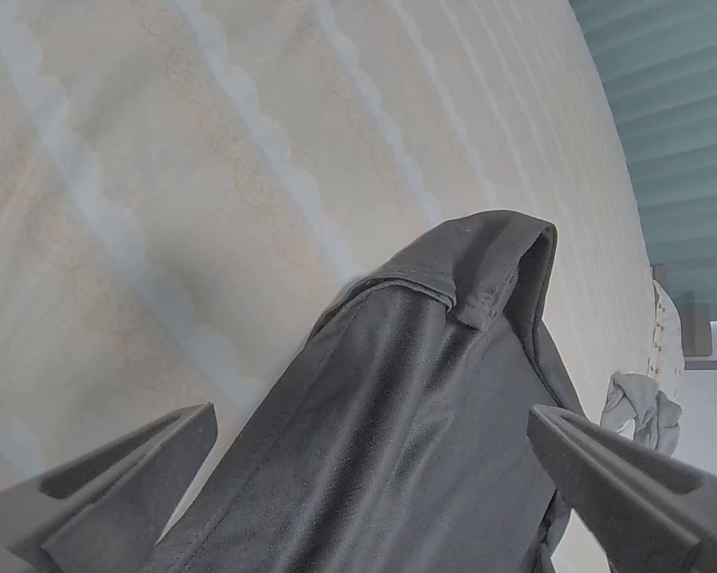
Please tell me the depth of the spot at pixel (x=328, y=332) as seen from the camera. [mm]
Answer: 154 mm, roughly.
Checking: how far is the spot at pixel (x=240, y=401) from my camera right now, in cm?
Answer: The camera is 13 cm from the spot at pixel (x=240, y=401).
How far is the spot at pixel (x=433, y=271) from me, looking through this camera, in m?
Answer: The camera is 0.19 m from the spot at pixel (x=433, y=271).
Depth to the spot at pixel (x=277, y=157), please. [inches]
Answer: Close to 6 in.
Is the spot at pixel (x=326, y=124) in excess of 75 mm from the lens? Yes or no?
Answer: Yes
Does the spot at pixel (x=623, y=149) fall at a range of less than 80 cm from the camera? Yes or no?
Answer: No
